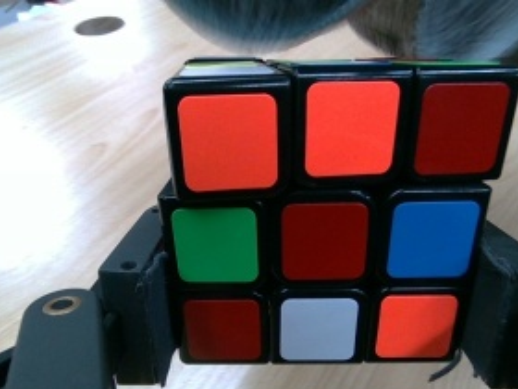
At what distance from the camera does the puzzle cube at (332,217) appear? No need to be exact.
3 inches.
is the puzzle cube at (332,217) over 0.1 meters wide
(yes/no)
No.
